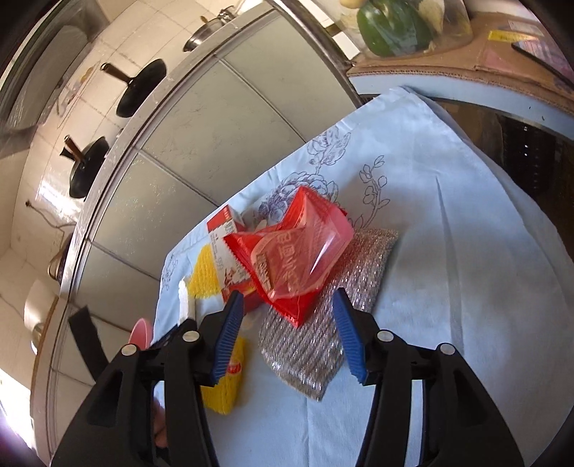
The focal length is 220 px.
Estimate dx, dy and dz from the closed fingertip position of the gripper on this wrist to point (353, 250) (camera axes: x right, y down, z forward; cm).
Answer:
(4.7, -2.7, 2.6)

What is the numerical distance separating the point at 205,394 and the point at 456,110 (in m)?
0.407

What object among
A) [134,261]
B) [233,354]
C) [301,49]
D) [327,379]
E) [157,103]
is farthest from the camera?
[134,261]

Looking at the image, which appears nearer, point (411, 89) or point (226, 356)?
point (226, 356)

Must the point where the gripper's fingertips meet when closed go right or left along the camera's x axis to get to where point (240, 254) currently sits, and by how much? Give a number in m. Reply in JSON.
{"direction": "left", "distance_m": 0.038}

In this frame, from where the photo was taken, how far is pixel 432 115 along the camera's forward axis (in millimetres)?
144

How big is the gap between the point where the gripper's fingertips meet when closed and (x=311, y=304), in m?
0.028

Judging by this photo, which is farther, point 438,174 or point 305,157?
point 305,157

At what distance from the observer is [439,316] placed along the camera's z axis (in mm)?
99

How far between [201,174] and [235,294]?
675 millimetres

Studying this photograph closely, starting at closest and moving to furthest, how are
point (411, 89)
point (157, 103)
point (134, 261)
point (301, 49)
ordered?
1. point (411, 89)
2. point (157, 103)
3. point (301, 49)
4. point (134, 261)

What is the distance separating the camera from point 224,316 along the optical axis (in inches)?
3.62

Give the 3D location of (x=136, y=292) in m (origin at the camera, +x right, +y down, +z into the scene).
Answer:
(-0.636, 0.235, 0.748)

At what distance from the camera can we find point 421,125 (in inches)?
5.97

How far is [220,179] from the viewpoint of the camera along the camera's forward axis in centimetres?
72.1

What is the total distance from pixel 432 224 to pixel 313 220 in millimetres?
84

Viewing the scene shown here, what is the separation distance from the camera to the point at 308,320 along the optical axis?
14.8 cm

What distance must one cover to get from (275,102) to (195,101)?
27.7 centimetres

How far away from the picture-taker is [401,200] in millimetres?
150

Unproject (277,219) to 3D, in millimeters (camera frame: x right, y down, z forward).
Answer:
(-12, -19, 245)

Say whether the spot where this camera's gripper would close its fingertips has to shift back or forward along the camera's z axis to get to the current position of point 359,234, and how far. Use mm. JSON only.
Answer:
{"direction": "forward", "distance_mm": 32}

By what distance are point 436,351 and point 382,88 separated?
312 mm

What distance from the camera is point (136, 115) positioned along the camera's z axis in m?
0.483

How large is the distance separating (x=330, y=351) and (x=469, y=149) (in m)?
0.171

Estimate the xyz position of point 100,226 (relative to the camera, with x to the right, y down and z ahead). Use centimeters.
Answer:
(-66.5, -3.5, 57.9)

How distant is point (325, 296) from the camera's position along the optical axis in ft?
0.493

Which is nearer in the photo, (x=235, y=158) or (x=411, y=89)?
(x=411, y=89)
